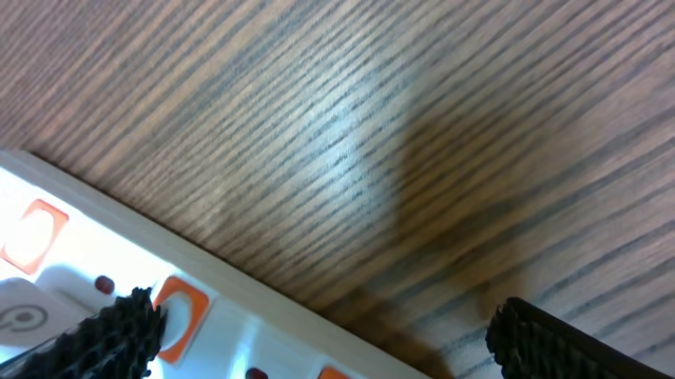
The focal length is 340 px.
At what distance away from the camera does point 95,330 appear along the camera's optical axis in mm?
71

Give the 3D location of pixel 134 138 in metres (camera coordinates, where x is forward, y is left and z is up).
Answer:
(0.128, 0.075, 0.019)

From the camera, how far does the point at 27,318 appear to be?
0.09m

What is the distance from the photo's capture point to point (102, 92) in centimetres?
12.9

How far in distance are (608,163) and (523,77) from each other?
0.03 metres

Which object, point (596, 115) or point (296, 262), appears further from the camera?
point (296, 262)

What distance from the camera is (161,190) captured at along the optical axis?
0.13 metres

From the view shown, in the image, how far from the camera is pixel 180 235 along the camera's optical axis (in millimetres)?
128

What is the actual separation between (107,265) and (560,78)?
0.15 metres

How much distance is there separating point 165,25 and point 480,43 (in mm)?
106

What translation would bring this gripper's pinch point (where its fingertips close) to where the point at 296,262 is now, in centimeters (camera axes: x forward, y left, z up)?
(2.5, 1.3, 0.9)

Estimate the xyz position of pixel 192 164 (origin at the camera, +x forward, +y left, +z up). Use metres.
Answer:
(0.124, 0.052, 0.008)

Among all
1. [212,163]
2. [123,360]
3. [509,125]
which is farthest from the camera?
[212,163]

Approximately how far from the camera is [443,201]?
0.351 feet

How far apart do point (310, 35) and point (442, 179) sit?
62mm

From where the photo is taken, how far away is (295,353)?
0.10m

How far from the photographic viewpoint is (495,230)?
105 mm

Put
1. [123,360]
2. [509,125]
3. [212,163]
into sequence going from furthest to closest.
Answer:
1. [212,163]
2. [509,125]
3. [123,360]

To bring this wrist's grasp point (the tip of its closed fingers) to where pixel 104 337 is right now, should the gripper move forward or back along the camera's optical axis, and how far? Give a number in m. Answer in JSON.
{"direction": "back", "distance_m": 0.024}

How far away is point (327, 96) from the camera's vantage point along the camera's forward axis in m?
0.11

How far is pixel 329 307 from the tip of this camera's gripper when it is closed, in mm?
25

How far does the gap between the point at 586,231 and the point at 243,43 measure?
0.12 meters

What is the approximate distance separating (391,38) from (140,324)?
105 millimetres

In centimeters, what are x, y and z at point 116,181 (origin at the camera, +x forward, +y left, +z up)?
(13.2, 8.5, 0.3)

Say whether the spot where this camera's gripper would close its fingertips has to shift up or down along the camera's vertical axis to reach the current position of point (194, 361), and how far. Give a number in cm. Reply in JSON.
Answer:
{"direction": "down", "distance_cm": 1.7}

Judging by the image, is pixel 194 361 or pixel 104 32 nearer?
pixel 194 361

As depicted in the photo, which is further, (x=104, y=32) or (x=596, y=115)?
(x=104, y=32)
